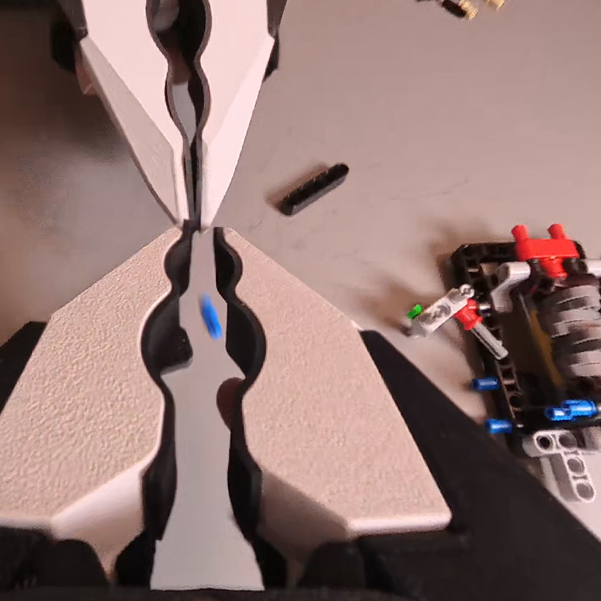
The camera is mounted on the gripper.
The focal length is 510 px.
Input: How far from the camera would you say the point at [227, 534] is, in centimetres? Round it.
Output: 18 centimetres.
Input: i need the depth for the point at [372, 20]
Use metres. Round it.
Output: 0.31 metres.
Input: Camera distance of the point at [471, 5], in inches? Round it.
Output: 13 inches.
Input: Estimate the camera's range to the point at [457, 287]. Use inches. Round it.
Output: 9 inches.
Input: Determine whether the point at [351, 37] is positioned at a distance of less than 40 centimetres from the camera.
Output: Yes.
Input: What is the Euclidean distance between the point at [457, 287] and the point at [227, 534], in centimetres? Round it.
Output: 13 centimetres.
